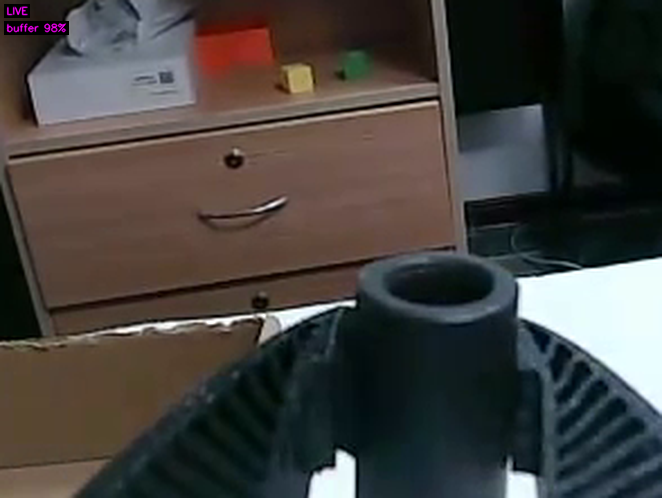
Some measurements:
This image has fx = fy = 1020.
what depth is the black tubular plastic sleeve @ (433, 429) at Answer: Around 12.9 cm.
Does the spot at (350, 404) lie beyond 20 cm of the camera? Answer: no
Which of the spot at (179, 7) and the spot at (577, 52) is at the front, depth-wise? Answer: The spot at (179, 7) is the nearer one.
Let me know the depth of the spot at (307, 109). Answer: Estimated at 97.8 cm.
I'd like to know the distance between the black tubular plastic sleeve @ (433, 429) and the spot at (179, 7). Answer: About 103.3 cm.
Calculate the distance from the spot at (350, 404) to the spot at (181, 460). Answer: That's roughly 3.2 cm.
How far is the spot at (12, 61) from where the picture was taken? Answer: 100.8 cm.
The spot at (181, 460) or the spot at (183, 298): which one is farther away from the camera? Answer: I'd go with the spot at (183, 298).
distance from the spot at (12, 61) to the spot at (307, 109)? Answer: The distance is about 28.6 cm.
